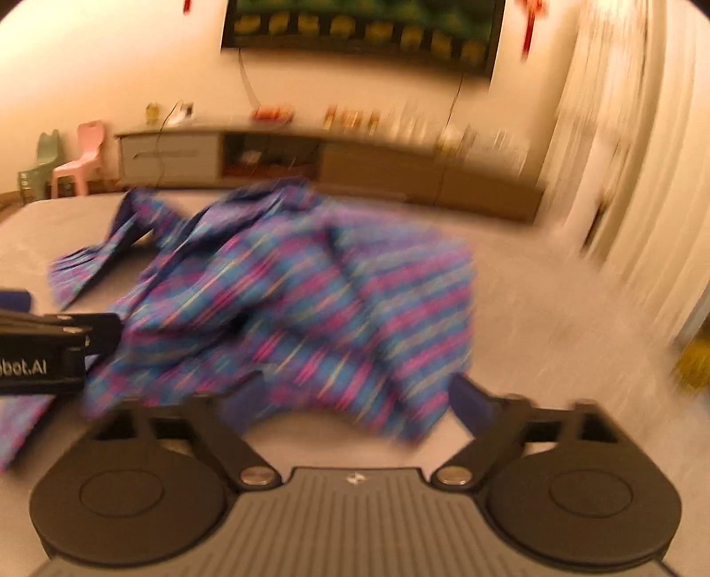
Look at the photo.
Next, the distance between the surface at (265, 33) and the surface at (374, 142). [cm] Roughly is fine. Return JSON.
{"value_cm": 89}
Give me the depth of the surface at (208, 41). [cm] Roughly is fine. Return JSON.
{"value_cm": 126}
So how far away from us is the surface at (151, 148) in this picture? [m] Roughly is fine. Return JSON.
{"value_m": 1.33}
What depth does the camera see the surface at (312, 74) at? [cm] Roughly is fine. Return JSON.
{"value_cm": 148}
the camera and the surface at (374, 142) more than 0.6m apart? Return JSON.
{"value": true}
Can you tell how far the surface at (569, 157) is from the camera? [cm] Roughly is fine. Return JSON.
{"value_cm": 146}
